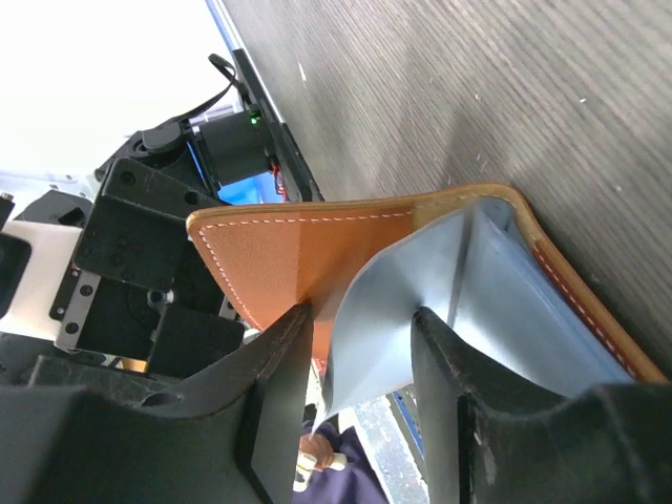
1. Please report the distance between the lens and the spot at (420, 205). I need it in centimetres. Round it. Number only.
12
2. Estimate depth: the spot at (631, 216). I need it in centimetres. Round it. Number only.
8
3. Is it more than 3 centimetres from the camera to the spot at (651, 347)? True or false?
True.
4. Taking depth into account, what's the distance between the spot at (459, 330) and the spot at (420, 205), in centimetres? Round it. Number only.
5
